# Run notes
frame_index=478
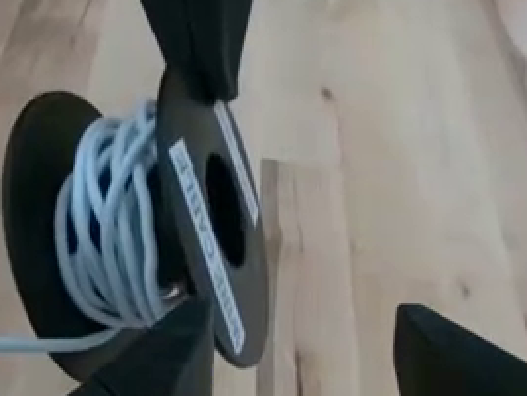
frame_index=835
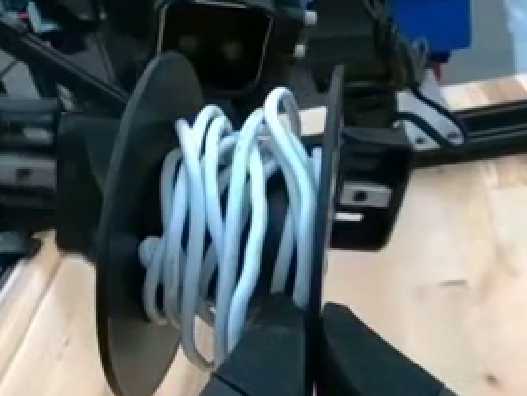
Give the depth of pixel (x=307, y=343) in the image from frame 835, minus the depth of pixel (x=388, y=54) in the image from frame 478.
-31.3 cm
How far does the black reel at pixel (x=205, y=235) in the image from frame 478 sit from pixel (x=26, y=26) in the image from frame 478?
~25.5 cm
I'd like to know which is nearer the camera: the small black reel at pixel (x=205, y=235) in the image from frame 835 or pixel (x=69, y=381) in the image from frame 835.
the small black reel at pixel (x=205, y=235) in the image from frame 835
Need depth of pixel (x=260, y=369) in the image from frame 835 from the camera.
~7.7 cm
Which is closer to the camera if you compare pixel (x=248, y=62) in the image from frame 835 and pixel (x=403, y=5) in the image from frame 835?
pixel (x=248, y=62) in the image from frame 835
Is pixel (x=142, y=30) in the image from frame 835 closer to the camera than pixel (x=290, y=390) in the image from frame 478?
no
